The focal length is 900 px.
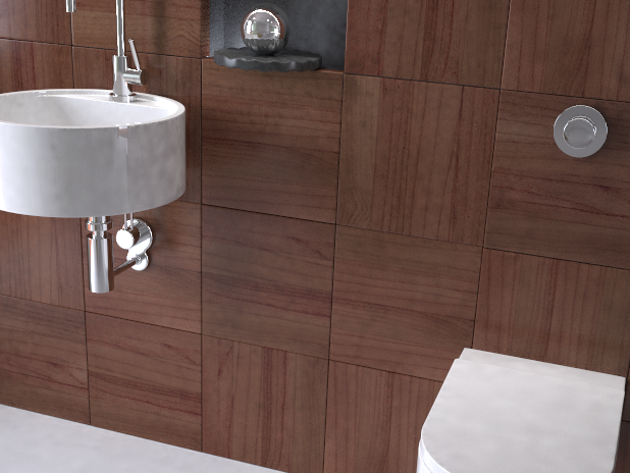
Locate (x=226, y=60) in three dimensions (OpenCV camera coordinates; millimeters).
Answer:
(-172, -345, 1791)

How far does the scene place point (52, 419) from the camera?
2343 mm

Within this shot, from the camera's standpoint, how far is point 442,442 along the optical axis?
1.47 m

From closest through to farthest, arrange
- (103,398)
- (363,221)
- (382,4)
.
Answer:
(382,4) < (363,221) < (103,398)

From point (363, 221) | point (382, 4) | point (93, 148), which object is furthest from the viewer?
point (363, 221)

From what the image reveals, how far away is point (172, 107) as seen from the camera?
6.22 feet

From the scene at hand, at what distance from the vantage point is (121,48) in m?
1.92

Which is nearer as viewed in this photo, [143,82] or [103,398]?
[143,82]

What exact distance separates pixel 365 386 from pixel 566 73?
2.63ft

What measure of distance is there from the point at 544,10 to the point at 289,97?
0.54m

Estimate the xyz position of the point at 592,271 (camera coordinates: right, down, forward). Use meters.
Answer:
(0.54, 0.07, 1.74)

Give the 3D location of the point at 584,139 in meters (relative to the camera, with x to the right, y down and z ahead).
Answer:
(0.49, -0.18, 1.65)

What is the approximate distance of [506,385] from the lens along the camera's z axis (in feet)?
5.48

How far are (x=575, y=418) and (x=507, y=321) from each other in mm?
315

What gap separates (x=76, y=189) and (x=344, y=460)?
0.89 metres

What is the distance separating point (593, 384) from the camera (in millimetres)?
1688

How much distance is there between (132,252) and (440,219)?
0.74 metres

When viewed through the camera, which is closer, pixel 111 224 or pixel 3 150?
pixel 3 150

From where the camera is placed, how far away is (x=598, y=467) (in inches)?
55.7

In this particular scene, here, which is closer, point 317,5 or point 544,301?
point 544,301

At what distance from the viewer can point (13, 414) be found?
7.75 feet

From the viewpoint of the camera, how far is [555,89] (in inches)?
65.9

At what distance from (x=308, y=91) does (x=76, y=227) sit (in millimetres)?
685
